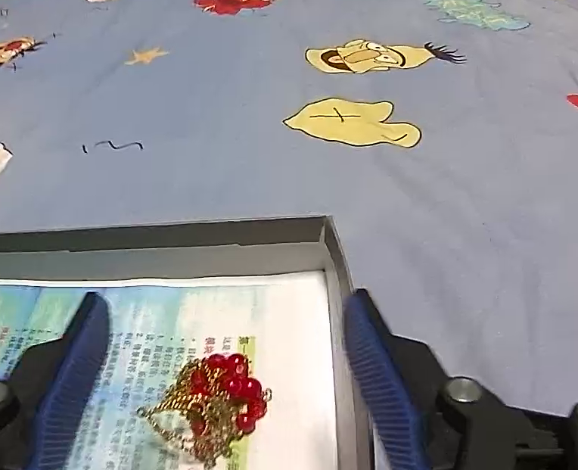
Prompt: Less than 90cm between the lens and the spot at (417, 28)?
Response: Yes

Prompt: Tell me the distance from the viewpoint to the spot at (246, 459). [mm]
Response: 162mm

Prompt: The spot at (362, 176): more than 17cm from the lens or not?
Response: Yes

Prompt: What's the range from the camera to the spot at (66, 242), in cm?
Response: 21.8cm

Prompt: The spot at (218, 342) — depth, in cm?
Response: 20.3cm

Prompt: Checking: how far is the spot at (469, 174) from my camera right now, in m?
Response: 0.287m

